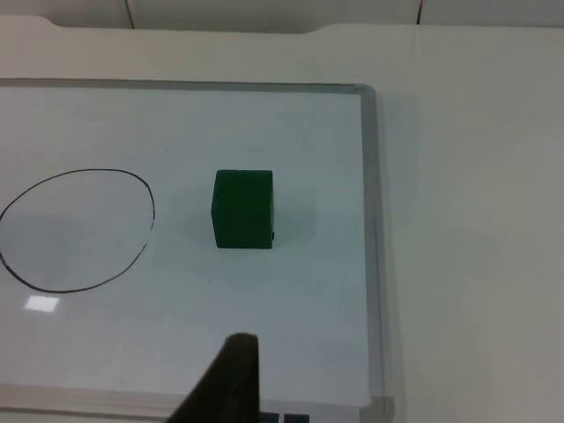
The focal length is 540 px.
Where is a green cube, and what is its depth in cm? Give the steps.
Pixel: (243, 196)
Edge pixels: (242, 170), (242, 248)
Apparent size = 248 - 170 = 78 px
Physical size ≈ 6.7 cm
Distance = focal length · physical size / apparent size = 540 · 6.7 / 78 = 46.4 cm
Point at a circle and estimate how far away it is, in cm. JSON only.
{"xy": [75, 231], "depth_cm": 49.0}
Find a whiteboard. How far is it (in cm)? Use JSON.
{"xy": [144, 332], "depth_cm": 42.1}
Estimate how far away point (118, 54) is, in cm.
68.1
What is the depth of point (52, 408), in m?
0.386
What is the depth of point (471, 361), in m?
0.397
